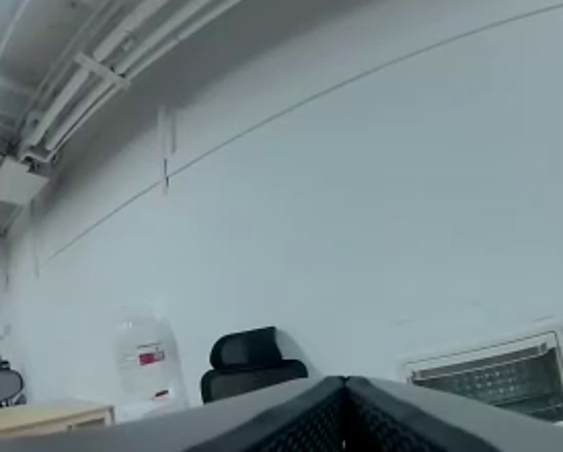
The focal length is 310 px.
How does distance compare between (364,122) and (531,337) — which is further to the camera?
(364,122)

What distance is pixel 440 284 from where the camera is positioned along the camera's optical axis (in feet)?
3.088

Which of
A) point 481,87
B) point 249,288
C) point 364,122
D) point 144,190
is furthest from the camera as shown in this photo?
point 144,190

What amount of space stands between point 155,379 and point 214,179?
1.077m

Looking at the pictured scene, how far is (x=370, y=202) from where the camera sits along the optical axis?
113.0cm

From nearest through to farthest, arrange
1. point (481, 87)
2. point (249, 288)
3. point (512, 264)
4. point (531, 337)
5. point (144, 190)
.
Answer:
point (531, 337) < point (512, 264) < point (481, 87) < point (249, 288) < point (144, 190)

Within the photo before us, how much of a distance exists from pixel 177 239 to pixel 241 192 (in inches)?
19.85

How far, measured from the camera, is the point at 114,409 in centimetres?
195.0

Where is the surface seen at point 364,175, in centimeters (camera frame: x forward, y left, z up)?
(115.8, -31.8, 19.8)

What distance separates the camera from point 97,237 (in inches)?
91.36

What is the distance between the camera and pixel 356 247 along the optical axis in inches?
44.82

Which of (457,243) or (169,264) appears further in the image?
(169,264)

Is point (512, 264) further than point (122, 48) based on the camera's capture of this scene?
No

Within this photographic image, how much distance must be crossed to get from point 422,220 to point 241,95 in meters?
1.176

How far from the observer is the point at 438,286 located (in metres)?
0.944

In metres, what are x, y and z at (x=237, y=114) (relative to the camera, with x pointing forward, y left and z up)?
(1.626, 0.247, 0.593)

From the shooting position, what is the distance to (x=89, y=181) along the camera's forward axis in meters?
2.574

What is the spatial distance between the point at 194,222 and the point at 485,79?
1527 millimetres

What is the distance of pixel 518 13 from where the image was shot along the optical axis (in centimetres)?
86.7

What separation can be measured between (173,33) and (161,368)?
174.8 centimetres

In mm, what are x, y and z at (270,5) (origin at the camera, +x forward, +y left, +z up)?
(1675, 121, 1333)

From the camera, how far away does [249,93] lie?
1601 millimetres

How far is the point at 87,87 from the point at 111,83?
0.754ft
